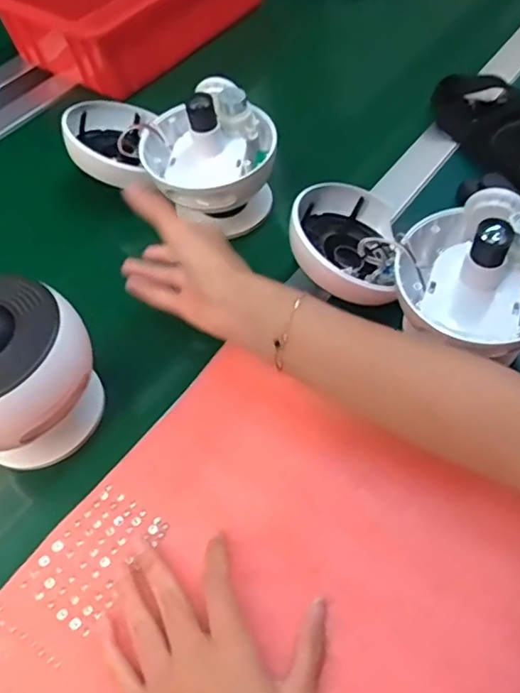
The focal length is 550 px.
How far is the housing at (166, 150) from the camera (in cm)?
52.4
